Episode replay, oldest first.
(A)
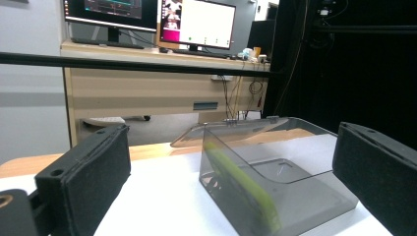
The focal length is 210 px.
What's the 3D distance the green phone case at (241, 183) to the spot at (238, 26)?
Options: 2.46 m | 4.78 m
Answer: 4.78 m
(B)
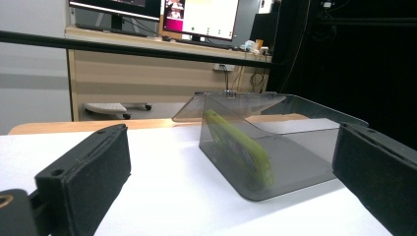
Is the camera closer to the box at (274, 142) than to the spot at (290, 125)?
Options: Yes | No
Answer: Yes
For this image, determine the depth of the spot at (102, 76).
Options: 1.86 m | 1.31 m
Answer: 1.31 m
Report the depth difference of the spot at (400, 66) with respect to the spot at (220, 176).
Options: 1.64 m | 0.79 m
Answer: 0.79 m
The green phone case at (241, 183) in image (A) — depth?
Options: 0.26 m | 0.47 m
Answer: 0.26 m
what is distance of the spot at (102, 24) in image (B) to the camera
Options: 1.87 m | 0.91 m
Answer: 1.87 m
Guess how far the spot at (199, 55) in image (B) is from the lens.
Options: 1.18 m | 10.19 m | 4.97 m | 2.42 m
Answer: 1.18 m
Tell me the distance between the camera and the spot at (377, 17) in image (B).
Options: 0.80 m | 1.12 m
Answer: 1.12 m
